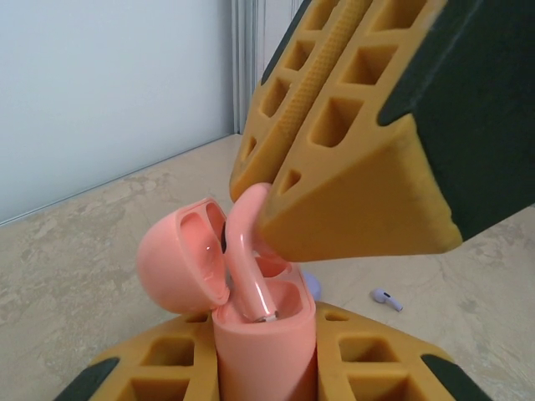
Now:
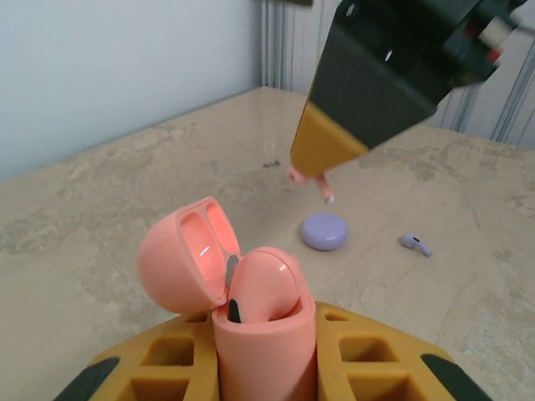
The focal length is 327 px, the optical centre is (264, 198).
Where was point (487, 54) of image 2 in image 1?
moved
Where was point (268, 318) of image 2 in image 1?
moved
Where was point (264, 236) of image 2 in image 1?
hidden
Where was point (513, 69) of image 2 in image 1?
hidden
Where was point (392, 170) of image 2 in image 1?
hidden
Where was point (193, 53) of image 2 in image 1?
[166, 105]
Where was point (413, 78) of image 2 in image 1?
moved
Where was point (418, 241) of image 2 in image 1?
[388, 296]
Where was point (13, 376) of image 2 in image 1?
out of view
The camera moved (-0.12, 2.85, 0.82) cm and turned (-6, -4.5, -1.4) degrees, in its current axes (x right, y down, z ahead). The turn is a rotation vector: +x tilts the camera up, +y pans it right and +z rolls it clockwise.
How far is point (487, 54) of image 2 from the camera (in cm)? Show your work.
Same point in image 1: it moved, so can't triangulate
Depth by eye: about 12.8 cm
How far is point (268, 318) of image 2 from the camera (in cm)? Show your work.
Same point in image 1: it moved, so can't triangulate
Depth by eye: about 6.5 cm
